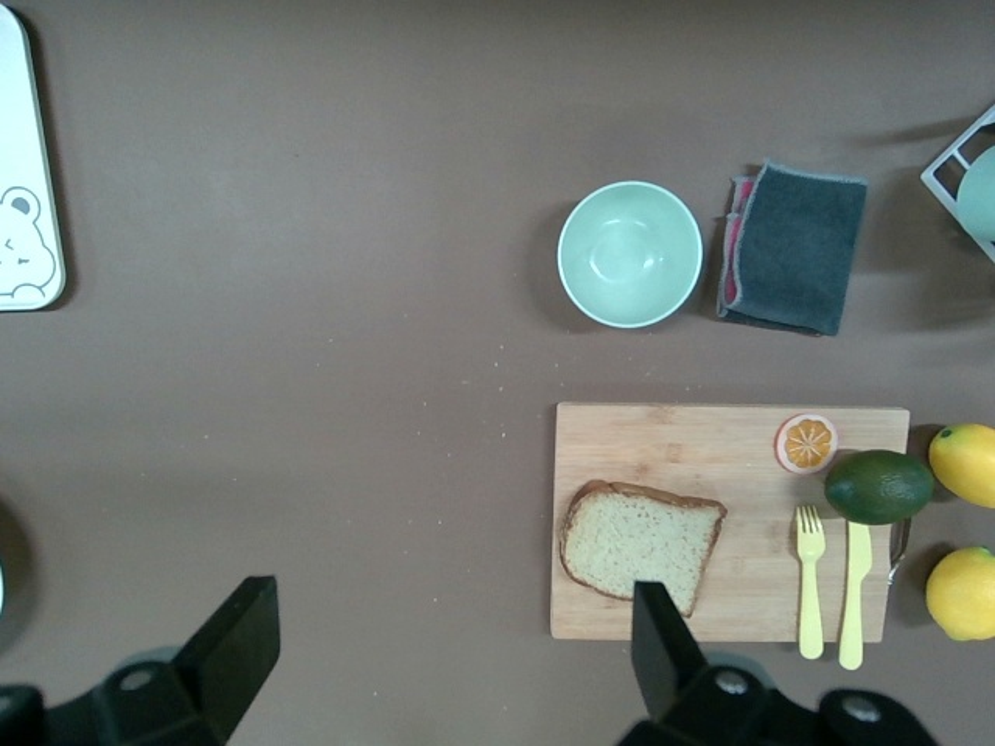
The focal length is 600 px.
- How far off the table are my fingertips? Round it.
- About 0.41 metres
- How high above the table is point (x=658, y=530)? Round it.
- About 0.03 metres
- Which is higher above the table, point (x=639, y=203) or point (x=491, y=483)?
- Point (x=639, y=203)
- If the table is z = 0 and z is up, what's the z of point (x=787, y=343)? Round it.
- About 0.00 metres
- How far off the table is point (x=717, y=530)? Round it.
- About 0.03 metres
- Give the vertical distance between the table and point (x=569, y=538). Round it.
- About 0.03 metres
